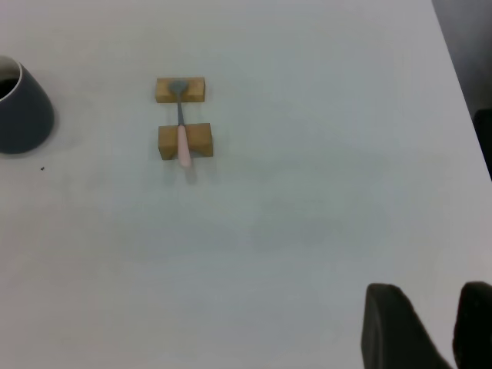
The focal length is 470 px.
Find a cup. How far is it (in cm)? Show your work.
Pixel: (19, 111)
Edges: (27, 70), (27, 151)
Size in pixels = 151 − 70 = 81 px
Physical size ≈ 9.8 cm
Distance = focal length × physical size ÷ size in pixels = 470 × 9.8 ÷ 81 = 56.9 cm
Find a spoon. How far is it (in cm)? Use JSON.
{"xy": [182, 131], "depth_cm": 54.2}
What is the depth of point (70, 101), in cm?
61.1
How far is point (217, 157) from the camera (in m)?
0.565
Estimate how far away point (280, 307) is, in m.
0.471
